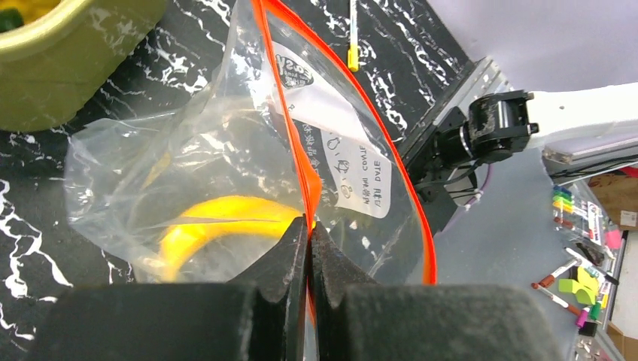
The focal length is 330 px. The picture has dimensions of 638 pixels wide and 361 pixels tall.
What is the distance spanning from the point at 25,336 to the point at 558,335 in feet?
2.582

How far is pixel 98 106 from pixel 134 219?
12.6cm

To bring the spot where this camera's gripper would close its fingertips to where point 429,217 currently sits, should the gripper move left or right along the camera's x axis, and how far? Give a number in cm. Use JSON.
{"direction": "right", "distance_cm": 18.4}

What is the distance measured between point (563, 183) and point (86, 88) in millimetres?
859

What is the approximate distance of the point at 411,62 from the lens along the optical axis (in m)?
0.572

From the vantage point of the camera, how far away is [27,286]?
10.81 inches

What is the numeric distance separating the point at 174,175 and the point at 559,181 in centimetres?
77.7

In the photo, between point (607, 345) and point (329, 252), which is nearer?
point (329, 252)

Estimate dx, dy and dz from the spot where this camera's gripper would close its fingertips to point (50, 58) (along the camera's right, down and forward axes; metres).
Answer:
(-0.165, -0.098, 0.055)

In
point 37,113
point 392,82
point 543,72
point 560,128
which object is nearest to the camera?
point 37,113

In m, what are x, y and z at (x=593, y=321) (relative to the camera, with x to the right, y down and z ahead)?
(0.558, 0.274, 0.638)

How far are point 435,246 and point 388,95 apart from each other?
0.252 metres

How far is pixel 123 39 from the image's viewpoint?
28.8 centimetres

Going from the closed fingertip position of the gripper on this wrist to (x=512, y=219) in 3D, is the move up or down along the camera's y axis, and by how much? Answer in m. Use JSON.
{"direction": "down", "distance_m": 0.050}

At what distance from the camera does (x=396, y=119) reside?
52.3 centimetres

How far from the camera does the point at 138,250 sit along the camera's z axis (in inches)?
11.74

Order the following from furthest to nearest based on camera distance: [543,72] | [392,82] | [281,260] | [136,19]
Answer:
1. [543,72]
2. [392,82]
3. [136,19]
4. [281,260]

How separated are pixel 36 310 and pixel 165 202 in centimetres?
13.5

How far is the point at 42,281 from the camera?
0.280m

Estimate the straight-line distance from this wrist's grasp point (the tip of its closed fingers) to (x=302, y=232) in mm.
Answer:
28

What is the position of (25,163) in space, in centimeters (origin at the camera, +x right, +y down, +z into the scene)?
(-26.1, -1.8, 29.2)

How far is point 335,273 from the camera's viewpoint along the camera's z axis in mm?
84

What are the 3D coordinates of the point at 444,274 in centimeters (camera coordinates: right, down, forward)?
(20.2, 14.1, 49.9)

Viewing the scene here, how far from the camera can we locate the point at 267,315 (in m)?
0.045

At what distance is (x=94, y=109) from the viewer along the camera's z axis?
1.075 ft

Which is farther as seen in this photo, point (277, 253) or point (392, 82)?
point (392, 82)

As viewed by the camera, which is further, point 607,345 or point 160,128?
point 607,345
